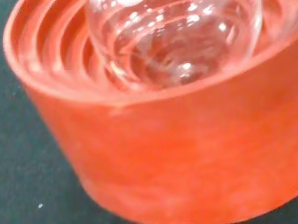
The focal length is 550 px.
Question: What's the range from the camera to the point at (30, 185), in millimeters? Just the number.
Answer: 182

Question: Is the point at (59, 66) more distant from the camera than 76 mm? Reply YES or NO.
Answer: YES

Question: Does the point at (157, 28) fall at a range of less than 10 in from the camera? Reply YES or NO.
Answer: YES

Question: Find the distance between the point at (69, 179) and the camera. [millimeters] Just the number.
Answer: 179

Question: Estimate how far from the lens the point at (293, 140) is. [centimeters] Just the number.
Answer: 13.5

